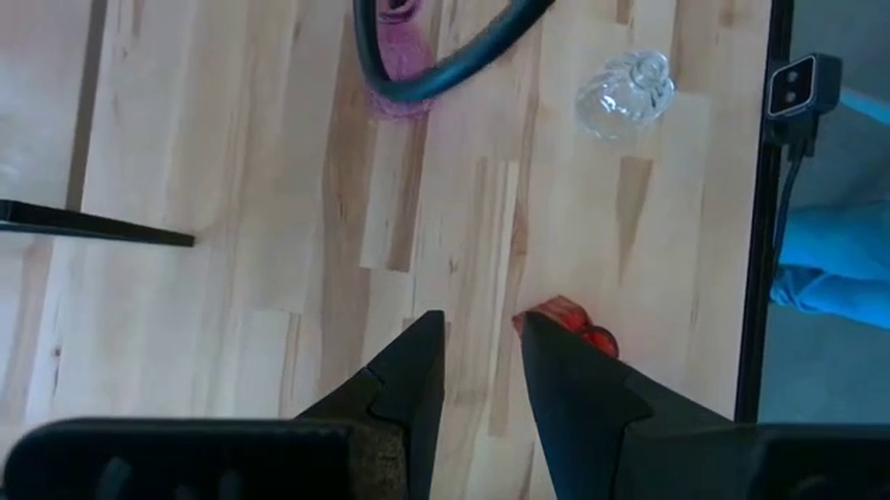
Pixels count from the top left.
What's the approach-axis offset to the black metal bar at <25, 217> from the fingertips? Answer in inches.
~4.7 inches
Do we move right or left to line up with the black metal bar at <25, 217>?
left
